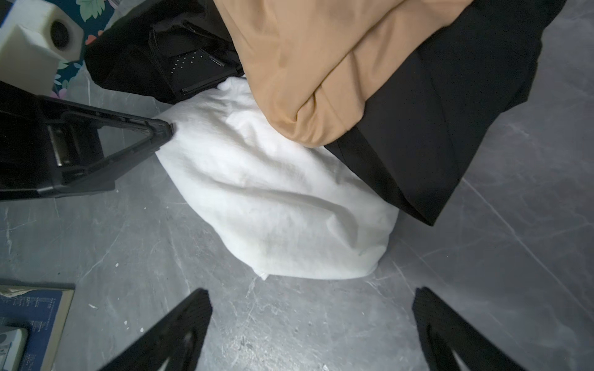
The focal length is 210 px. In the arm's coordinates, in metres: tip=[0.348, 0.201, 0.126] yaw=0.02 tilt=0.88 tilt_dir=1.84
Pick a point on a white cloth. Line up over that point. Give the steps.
White cloth: pixel (273, 198)
Where the gripper would land: (341, 281)
Gap right in the picture ≈ -0.045 m
Gap up in the picture ≈ 0.063 m
Picture right, in the arm's axes = (cos(yaw), sin(yaw)) = (cos(0.02), sin(0.02)) = (1.000, 0.020)
Picture up, in the arm's axes = (-sin(yaw), cos(yaw)) = (-0.020, 1.000)
Move = gap right × picture right + gap up × picture up = -0.045 × (1.000, 0.020) + 0.063 × (-0.020, 1.000) = (-0.046, 0.062) m
New position = tip + move = (0.348, 0.201) + (-0.046, 0.062) = (0.302, 0.263) m
Distance to move = √((-0.046)² + 0.062²) = 0.077 m
Lined up to begin with (within 0.02 m)? 0.077 ≥ 0.02, so no
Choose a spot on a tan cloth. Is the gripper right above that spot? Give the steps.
Tan cloth: pixel (321, 64)
Where the gripper would land: (341, 281)
Gap right in the picture ≈ 0.012 m (measured in the arm's xy plane; from this camera angle, the point appears left of the landing spot)
Gap up in the picture ≈ 0.125 m
Picture right, in the arm's axes = (cos(yaw), sin(yaw)) = (cos(0.02), sin(0.02)) = (1.000, 0.020)
Picture up, in the arm's axes = (-sin(yaw), cos(yaw)) = (-0.020, 1.000)
Move = gap right × picture right + gap up × picture up = 0.012 × (1.000, 0.020) + 0.125 × (-0.020, 1.000) = (0.009, 0.125) m
New position = tip + move = (0.348, 0.201) + (0.009, 0.125) = (0.357, 0.326) m
Distance to move = √(0.009² + 0.125²) = 0.125 m
Lined up (within 0.02 m)? 0.125 ≥ 0.02, so no
